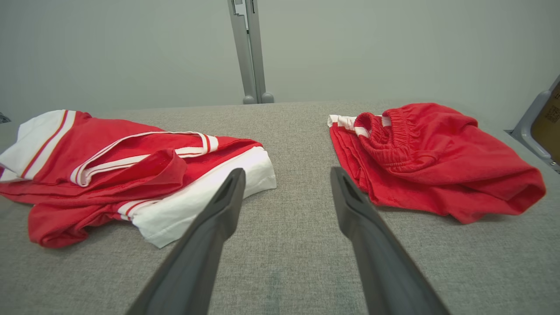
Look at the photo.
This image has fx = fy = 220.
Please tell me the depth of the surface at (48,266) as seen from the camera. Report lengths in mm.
~159 mm

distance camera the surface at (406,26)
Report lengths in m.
~0.493 m

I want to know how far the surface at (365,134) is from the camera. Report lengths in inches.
~9.3 in

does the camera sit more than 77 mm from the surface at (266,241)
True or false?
true

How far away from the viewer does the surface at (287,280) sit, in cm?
~15.1 cm

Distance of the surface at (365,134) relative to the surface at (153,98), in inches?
~24.8 in

